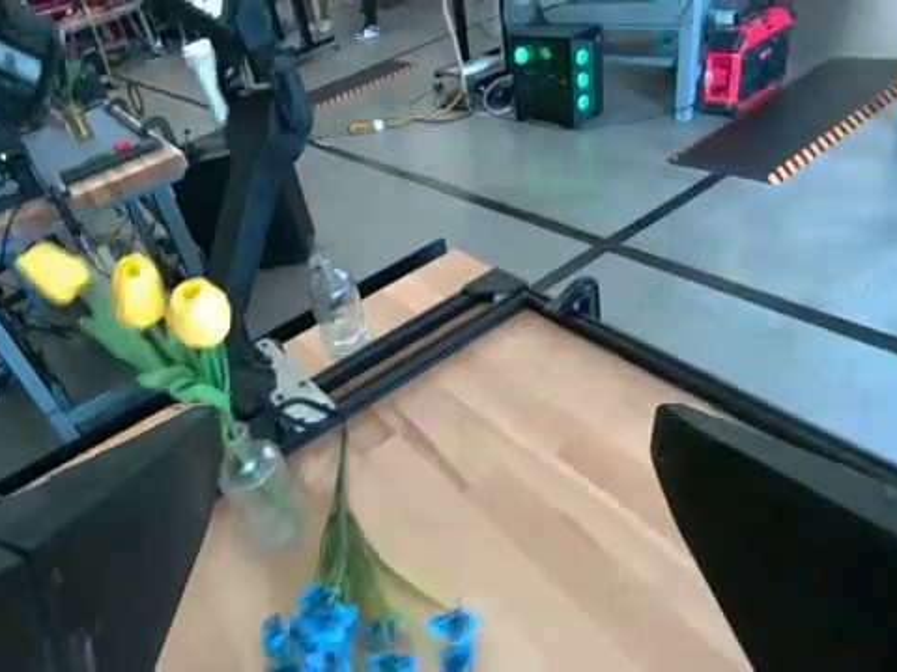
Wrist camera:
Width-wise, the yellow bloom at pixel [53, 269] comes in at 2 in.
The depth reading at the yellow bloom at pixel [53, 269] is 17 in.
